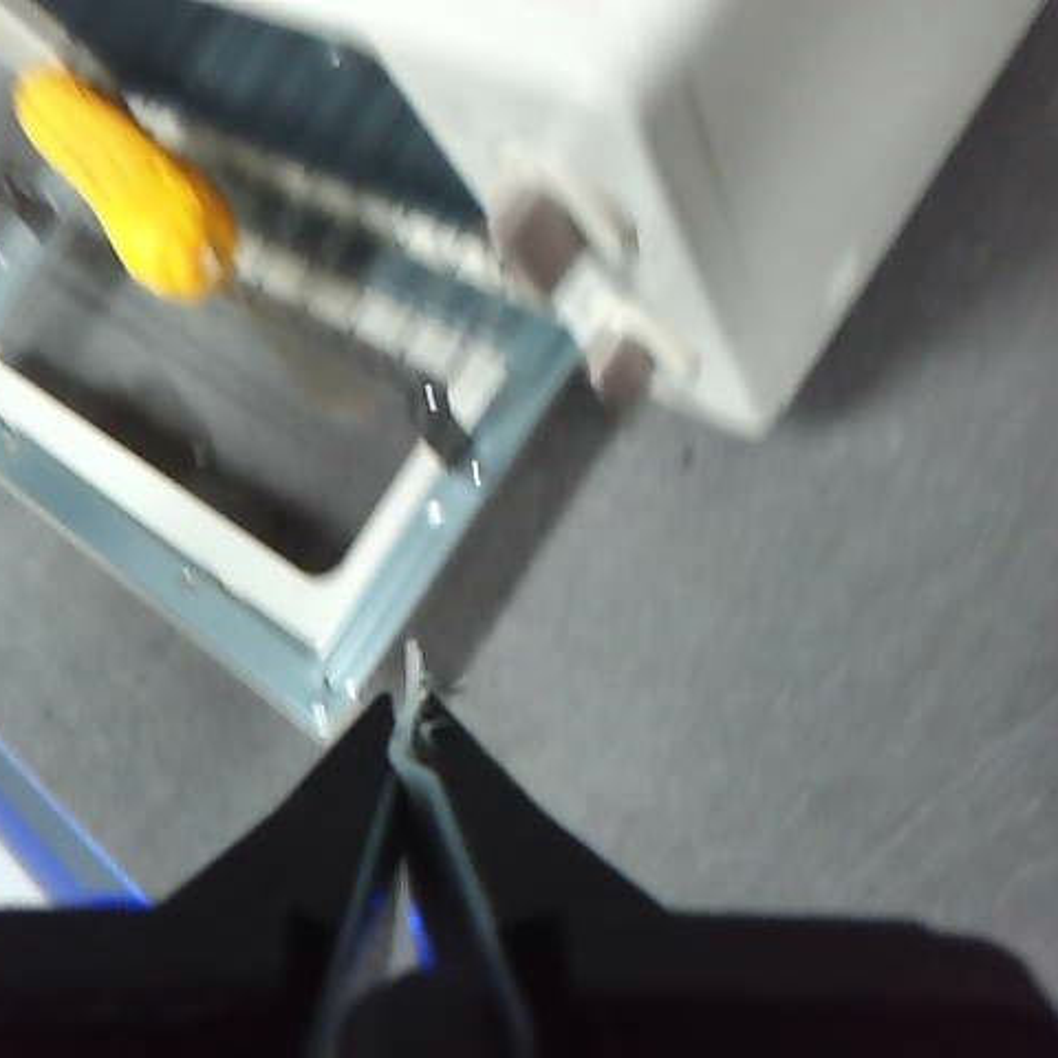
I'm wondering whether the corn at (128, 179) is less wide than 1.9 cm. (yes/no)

No.

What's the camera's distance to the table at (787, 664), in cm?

31.5 cm.

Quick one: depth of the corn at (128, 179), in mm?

328 mm.

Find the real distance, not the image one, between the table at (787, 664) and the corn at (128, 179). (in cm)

26.4 cm.

